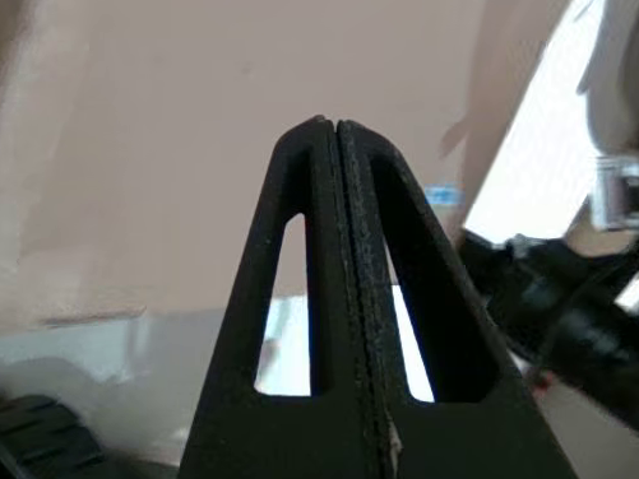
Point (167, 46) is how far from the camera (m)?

0.245 metres

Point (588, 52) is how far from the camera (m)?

0.876 metres

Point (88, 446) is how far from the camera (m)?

0.492 metres

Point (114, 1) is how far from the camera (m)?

0.222 metres

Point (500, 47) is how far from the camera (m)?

0.406 metres

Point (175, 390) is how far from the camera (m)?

0.653 metres

